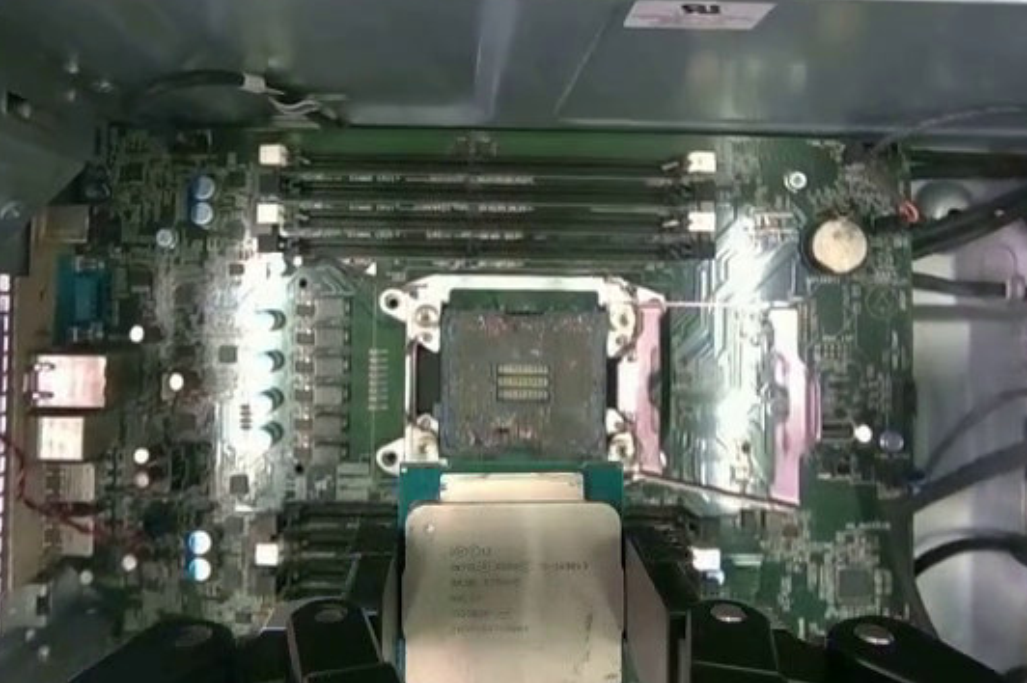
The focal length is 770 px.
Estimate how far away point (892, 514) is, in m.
0.277
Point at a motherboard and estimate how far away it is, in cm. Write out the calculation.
Position in the image: (317, 315)
Edge pixels: (37, 378), (910, 383)
Span in pixels = √((910 - 37)² + (383 - 378)²) = 873 px
Actual span ≈ 30.1 cm
Distance from the camera = focal length · actual span / span in pixels = 770 · 30.1 / 873 = 26.5 cm
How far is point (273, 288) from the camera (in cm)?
27.7
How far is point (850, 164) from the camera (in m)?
0.282
